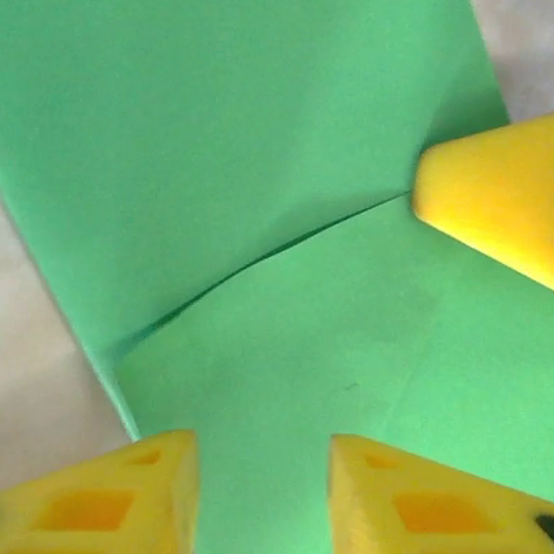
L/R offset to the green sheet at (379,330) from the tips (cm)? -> right by 2.8
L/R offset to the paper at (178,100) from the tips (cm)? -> left by 1.6
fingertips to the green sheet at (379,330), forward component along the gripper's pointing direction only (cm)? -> 4.0
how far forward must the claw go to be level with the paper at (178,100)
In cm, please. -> 3.1
